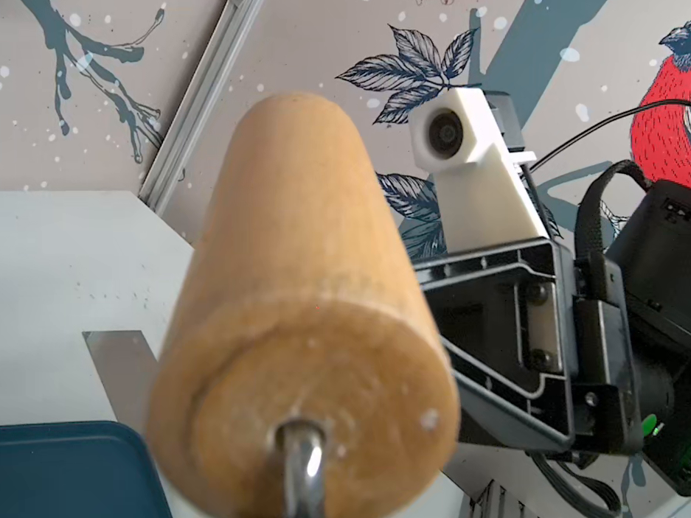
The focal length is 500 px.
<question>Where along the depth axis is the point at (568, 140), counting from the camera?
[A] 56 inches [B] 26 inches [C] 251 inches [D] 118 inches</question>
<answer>[B] 26 inches</answer>
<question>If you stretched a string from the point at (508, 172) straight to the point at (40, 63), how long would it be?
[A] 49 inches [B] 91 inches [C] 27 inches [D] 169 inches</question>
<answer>[C] 27 inches</answer>
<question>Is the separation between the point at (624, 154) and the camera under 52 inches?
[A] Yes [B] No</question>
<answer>[A] Yes</answer>
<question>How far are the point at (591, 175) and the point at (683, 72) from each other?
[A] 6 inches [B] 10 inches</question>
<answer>[A] 6 inches</answer>
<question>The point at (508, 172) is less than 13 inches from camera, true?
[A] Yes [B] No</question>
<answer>[A] Yes</answer>
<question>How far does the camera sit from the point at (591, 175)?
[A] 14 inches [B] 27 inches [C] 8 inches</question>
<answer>[B] 27 inches</answer>
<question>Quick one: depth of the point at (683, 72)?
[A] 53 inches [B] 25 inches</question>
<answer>[B] 25 inches</answer>
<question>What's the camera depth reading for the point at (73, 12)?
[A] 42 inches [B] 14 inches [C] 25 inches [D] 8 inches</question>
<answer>[C] 25 inches</answer>
